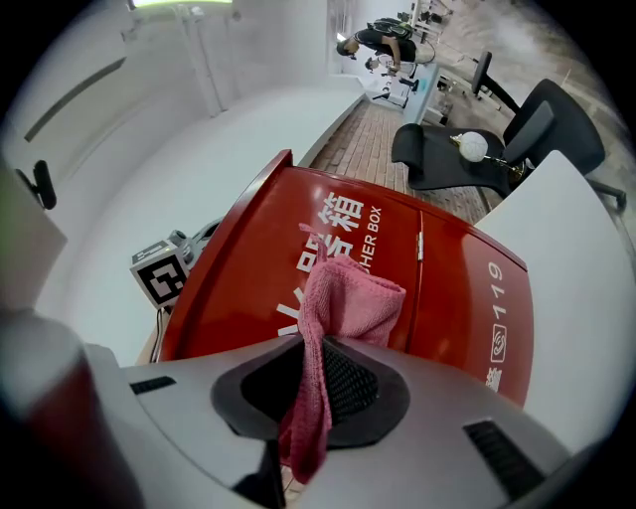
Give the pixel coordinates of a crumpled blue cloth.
no crumpled blue cloth visible

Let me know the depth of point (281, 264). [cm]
13.5 centimetres

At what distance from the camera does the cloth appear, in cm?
11.4 centimetres

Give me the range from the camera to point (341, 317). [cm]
11.4 centimetres

